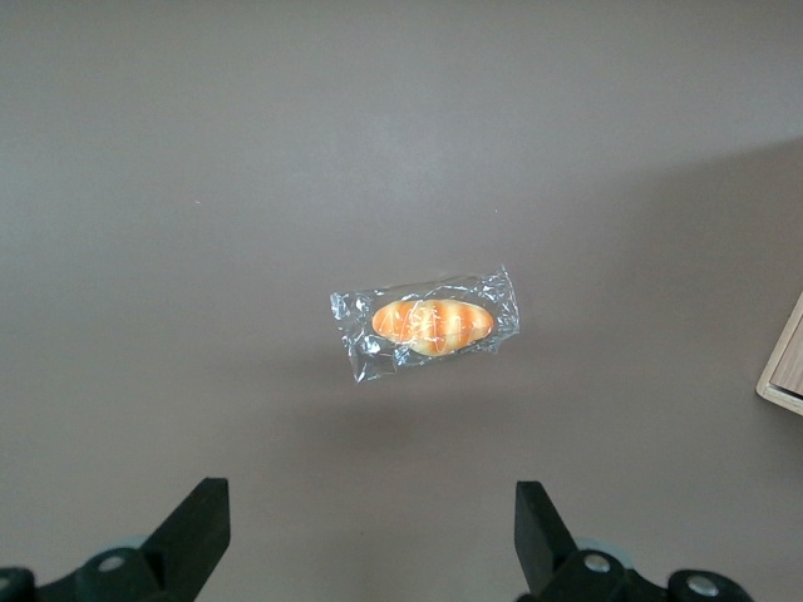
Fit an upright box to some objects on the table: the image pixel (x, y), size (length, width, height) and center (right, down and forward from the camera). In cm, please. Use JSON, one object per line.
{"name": "plastic wrapped bread", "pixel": [384, 331], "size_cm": [19.8, 9.8, 3.2], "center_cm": [3.0, 2.5, 53.2]}

